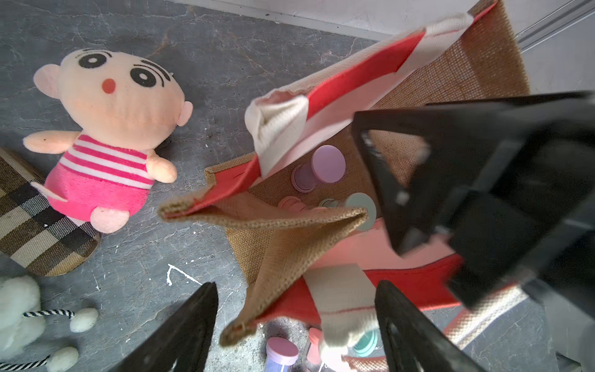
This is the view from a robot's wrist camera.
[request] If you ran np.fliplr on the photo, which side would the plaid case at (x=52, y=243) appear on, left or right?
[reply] Right.
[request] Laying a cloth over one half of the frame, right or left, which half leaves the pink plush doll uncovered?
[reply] Right.
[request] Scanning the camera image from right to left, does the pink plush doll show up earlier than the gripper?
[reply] No.
